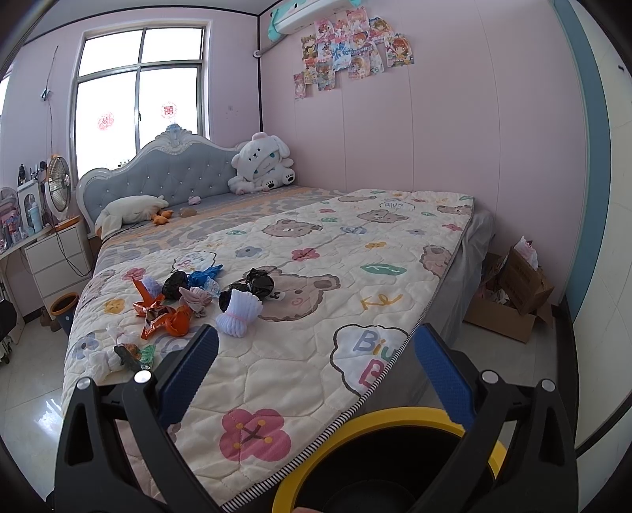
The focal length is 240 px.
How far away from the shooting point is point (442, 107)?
3.894 ft

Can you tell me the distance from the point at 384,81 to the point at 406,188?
2.726 ft

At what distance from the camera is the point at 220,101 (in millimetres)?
2067

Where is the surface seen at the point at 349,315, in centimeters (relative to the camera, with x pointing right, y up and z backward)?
(5.6, -10.3, -41.0)

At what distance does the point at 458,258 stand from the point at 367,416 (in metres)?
0.56

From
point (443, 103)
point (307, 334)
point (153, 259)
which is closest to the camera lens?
point (307, 334)

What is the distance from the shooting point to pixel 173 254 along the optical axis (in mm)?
735

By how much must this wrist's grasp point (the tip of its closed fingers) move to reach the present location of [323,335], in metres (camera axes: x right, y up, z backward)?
(0.009, -0.089, -0.241)

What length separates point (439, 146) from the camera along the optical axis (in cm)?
131.9

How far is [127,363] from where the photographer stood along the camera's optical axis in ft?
0.77

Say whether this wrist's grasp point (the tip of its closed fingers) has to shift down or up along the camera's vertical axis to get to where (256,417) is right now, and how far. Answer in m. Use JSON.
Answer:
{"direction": "down", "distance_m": 0.153}

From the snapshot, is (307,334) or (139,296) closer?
(307,334)

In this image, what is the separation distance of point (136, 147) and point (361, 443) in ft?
8.77

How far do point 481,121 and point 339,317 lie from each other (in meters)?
1.47

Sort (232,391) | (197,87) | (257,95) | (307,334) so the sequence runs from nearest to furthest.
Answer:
(232,391) < (307,334) < (197,87) < (257,95)

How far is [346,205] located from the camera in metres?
1.35

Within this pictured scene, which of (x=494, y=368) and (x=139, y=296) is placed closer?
(x=139, y=296)

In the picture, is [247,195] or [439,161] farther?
[247,195]

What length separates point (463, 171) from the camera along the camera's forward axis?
126.5cm

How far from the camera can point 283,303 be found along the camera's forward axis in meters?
0.46

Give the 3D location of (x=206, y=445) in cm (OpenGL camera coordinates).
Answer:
(-12.5, -21.3, -18.8)

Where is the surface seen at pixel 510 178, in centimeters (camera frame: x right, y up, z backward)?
(114.4, 46.0, -104.3)

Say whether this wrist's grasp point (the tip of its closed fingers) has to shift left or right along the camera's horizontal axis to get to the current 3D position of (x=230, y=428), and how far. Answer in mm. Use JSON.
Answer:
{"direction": "left", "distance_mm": 101}

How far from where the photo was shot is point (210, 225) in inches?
46.21

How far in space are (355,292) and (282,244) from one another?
14.49 inches

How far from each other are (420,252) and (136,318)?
28.29 inches

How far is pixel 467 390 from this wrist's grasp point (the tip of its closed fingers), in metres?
0.09
